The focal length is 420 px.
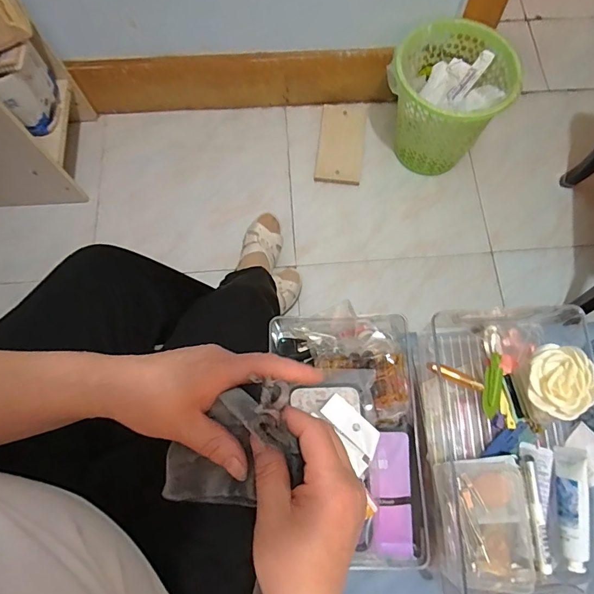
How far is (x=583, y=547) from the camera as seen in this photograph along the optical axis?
36.9 centimetres

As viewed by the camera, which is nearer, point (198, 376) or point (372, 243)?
point (198, 376)

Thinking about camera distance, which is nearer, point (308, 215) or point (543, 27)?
point (308, 215)

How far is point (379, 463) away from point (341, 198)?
0.823 meters

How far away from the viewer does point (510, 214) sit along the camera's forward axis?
1.086m

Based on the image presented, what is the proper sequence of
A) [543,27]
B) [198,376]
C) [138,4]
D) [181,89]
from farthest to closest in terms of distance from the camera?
[543,27]
[181,89]
[138,4]
[198,376]

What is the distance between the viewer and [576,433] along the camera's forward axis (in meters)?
0.470

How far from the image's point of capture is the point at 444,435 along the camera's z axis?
0.438 meters

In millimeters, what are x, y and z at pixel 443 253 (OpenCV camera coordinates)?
(375, -110, 1054)

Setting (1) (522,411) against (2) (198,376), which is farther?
(1) (522,411)

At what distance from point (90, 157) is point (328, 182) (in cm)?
63.3

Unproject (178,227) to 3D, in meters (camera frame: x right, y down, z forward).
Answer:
(-0.302, -0.179, 1.113)

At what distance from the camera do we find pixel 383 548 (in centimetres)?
41.9

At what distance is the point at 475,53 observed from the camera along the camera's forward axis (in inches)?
39.60

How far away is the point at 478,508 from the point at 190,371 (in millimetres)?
314

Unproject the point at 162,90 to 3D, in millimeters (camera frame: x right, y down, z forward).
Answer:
(-349, -539, 1138)

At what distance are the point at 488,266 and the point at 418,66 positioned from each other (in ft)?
1.705

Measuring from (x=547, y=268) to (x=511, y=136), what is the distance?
424mm

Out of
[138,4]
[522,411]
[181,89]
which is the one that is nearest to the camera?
[522,411]

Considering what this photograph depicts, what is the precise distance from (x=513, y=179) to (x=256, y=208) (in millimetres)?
703

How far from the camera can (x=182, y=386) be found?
28.4cm

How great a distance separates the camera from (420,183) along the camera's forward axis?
1132 mm

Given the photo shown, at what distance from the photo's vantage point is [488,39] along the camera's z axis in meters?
0.960
